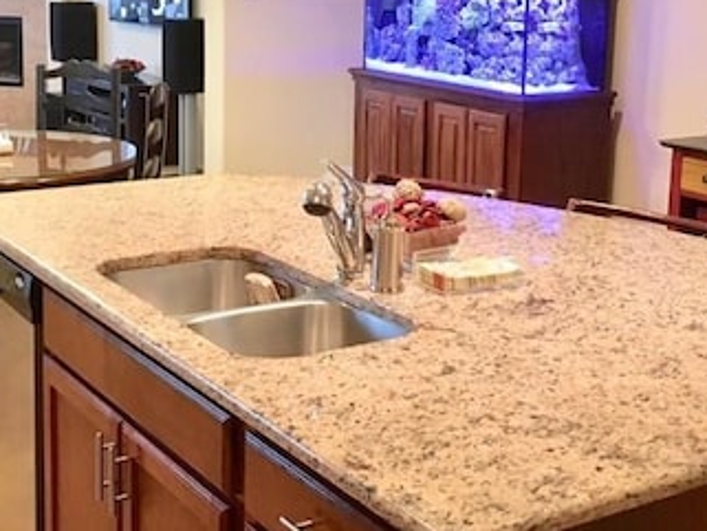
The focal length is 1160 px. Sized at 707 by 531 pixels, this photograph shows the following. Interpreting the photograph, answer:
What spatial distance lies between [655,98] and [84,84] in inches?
111

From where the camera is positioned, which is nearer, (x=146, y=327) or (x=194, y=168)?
(x=146, y=327)

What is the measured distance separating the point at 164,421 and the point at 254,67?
4.50m

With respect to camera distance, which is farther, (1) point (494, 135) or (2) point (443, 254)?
(1) point (494, 135)

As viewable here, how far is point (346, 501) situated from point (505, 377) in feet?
1.24

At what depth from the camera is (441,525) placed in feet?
4.39

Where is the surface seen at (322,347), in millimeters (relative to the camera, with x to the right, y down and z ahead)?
(-61, 158, 2295)

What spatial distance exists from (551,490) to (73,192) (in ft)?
6.44

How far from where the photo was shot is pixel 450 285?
2.20 metres

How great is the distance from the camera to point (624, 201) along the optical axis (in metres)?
5.24

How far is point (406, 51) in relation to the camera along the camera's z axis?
559 centimetres

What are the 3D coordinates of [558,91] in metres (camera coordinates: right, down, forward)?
(0.87, -0.74, 4.93)

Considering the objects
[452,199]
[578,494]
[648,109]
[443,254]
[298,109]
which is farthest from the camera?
[298,109]

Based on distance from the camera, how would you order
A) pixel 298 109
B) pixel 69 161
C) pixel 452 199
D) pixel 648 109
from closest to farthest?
pixel 452 199 < pixel 69 161 < pixel 648 109 < pixel 298 109

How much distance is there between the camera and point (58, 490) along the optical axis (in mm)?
2522

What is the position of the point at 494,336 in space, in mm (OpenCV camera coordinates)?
(238, 117, 1986)

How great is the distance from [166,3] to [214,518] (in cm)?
624

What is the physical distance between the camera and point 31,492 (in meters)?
2.66

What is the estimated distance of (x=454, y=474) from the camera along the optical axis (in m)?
1.46

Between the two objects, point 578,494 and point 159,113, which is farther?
point 159,113

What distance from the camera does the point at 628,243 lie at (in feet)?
8.67

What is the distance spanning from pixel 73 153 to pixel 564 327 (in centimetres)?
278

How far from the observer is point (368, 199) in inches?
114
